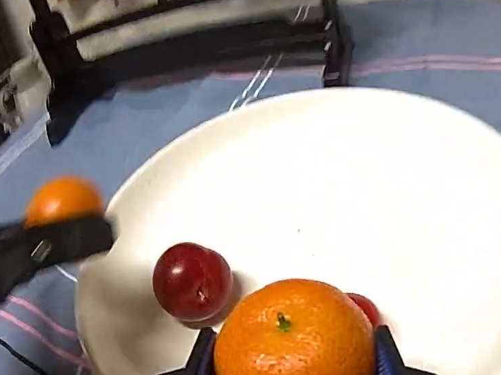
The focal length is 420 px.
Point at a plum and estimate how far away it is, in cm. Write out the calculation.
Pixel: (190, 280)
Edges: (174, 317), (209, 248)
Apparent size = √((209 − 174)² + (317 − 248)²) = 77 px
Actual size ≈ 3.7 cm
Depth = focal length × actual size / apparent size = 420 × 3.7 / 77 = 20.2 cm
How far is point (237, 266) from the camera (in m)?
0.234
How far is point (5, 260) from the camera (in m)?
0.105
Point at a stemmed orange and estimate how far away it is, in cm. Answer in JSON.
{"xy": [295, 356], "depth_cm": 9.5}
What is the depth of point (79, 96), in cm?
46.6
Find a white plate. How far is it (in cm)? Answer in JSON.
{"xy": [475, 194], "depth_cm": 22.0}
